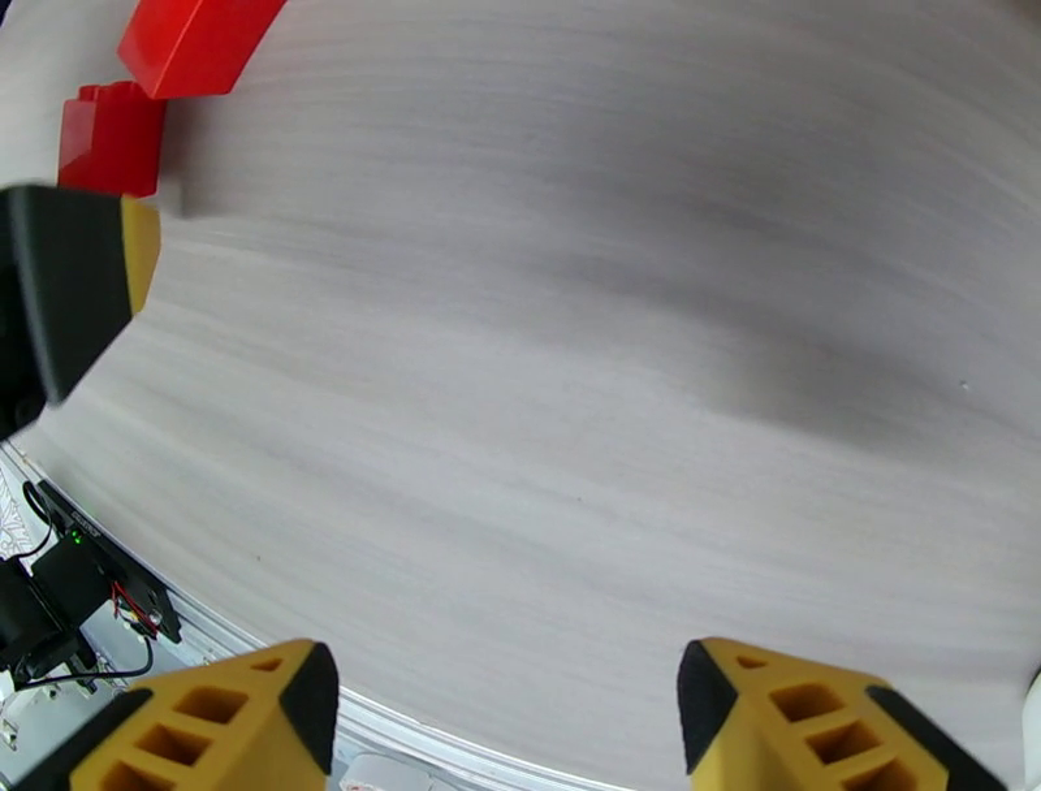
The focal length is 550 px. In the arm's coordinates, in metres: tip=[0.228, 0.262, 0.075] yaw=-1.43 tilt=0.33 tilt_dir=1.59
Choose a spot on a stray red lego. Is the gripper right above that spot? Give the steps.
Stray red lego: pixel (109, 125)
Spot straight below the gripper: (604, 487)
Offset right in the image ≈ -0.149 m
Offset up in the image ≈ 0.114 m
Image right, in the arm's axes = (cos(yaw), sin(yaw)) = (cos(-1.43), sin(-1.43)) = (0.140, -0.990)
Image up, in the arm's axes = (-sin(yaw), cos(yaw)) = (0.990, 0.140)
Move = offset right × image right + offset up × image up = -0.149 × (0.140, -0.990) + 0.114 × (0.990, 0.140) = (0.092, 0.163) m
New position = tip + move = (0.228, 0.262) + (0.092, 0.163) = (0.320, 0.425) m
Distance to move = √(0.092² + 0.163²) = 0.187 m
Lined up (within 0.02 m)? 0.187 ≥ 0.02, so no
